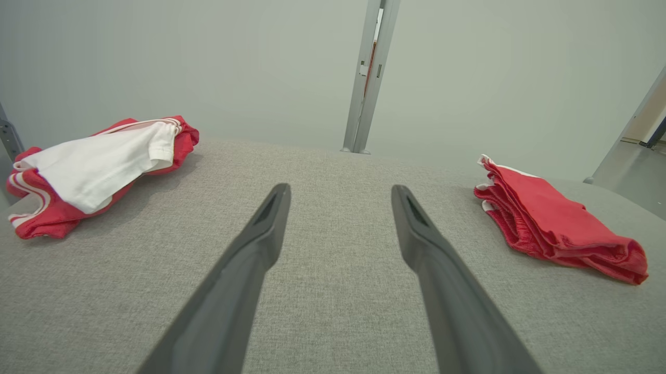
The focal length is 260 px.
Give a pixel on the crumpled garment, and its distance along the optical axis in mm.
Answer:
(93,172), 224 mm

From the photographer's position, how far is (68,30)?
23.22 inches

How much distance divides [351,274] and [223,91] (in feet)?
2.152

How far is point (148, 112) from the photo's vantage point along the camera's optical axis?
711 mm

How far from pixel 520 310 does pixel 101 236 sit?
0.394 m

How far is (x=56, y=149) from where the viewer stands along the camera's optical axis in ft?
0.761

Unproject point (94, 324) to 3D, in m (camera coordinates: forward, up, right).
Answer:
(0.169, -0.103, -0.167)

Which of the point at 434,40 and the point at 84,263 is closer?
the point at 84,263

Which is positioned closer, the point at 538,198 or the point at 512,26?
the point at 538,198

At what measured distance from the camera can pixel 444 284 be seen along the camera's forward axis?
0.064 metres

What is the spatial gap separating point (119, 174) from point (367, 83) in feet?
2.073

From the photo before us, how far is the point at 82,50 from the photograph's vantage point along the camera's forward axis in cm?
61.5

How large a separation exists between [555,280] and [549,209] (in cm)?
8.9

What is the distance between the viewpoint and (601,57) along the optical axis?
0.731m

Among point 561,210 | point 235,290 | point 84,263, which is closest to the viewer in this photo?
point 235,290

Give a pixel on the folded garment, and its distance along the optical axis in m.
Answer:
(557, 223), 0.279 m

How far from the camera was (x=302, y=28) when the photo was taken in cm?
63.9

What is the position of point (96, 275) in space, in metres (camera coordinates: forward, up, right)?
(0.198, -0.079, -0.192)

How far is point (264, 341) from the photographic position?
0.582 ft
